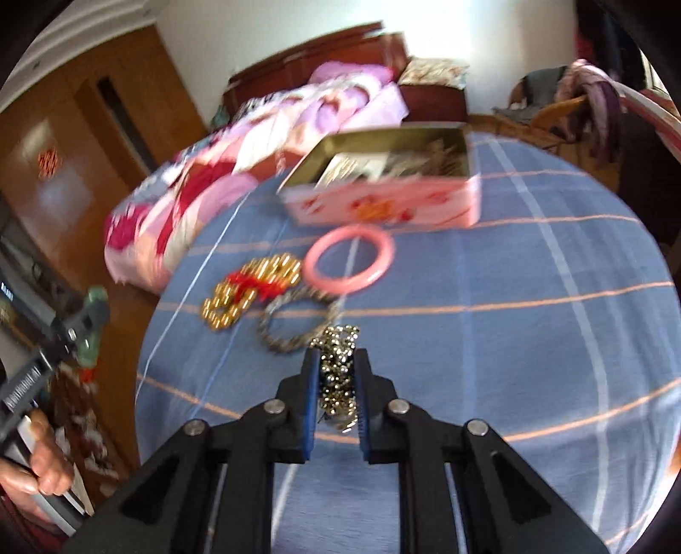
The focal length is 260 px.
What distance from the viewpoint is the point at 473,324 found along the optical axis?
0.149 metres

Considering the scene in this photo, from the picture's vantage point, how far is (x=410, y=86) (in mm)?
1448

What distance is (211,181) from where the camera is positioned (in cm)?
78.2

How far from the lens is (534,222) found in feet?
0.585

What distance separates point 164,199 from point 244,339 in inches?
39.34

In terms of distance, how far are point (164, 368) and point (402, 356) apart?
0.207m

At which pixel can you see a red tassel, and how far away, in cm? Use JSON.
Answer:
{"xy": [267, 288], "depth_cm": 21.0}

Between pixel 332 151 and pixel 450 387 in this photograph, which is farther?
pixel 332 151

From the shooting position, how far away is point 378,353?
6.32 inches

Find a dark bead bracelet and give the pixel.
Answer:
[294, 324]

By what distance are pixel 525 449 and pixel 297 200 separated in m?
0.276

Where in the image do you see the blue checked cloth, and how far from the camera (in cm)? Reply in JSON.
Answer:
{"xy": [511, 324], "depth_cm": 13.8}

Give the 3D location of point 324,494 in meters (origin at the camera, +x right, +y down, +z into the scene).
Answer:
(-0.004, 0.109, 0.109)

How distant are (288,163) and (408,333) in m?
0.638

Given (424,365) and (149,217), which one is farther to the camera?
(149,217)

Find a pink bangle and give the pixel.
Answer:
(349, 261)

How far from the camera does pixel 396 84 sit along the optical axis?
1.503m

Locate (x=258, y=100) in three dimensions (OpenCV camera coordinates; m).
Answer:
(-0.659, -1.706, 1.812)

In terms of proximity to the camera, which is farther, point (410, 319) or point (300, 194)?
point (300, 194)

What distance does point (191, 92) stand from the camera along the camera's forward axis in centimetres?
233.0

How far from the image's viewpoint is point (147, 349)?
22.3 cm
